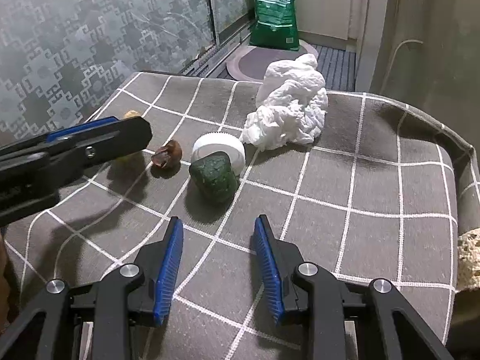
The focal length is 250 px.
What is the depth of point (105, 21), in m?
0.52
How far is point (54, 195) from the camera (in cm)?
7.4
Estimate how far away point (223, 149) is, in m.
0.14
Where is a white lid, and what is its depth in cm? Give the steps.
Location: (213, 143)
Endpoints: (194, 143), (245, 158)
Apparent size = sqrt((245 - 194)**2 + (158 - 143)**2) = 53 px
Physical size ~ 2.9 cm
Depth = focal length * physical size / apparent size = 250 * 2.9 / 53 = 13.7 cm
